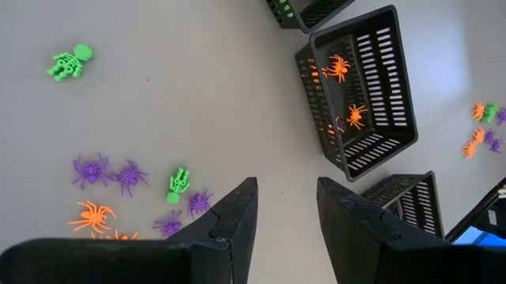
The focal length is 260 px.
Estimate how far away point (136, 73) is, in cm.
22.8
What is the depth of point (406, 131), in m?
0.31
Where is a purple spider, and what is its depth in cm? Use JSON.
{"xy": [90, 172], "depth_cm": 22.4}
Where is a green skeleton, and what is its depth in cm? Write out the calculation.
Position in the image: (67, 66)
Endpoints: (51, 74), (93, 53)
Size in the image = √((93 − 51)² + (74 − 53)²) = 47 px
Real size ≈ 3.6 cm
Distance from the camera = focal length × real size ÷ size in the image = 260 × 3.6 ÷ 47 = 19.9 cm
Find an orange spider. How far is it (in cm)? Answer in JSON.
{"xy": [93, 216], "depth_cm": 23.0}
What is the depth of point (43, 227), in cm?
21.5
